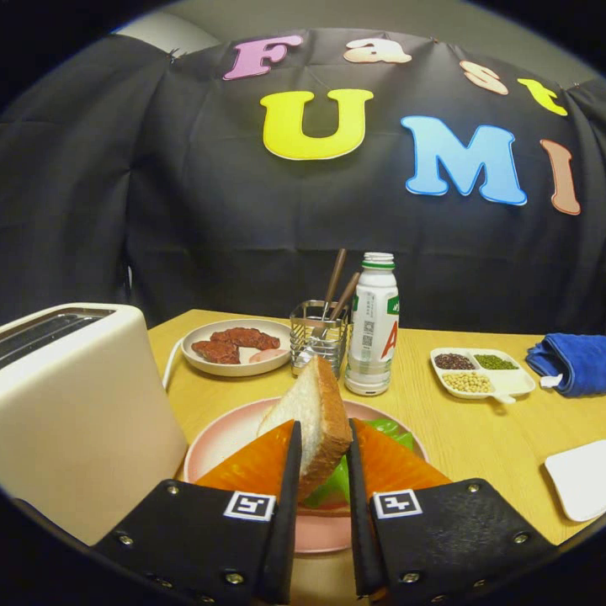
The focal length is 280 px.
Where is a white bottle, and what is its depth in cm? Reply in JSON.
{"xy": [375, 304], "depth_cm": 32.2}
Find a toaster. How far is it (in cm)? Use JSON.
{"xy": [106, 427], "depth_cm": 11.0}
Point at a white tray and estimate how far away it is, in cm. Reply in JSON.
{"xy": [514, 384], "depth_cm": 33.6}
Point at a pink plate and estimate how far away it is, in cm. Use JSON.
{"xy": [226, 427], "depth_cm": 23.1}
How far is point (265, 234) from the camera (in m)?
0.668
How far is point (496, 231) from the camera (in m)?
0.606
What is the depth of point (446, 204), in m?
0.605
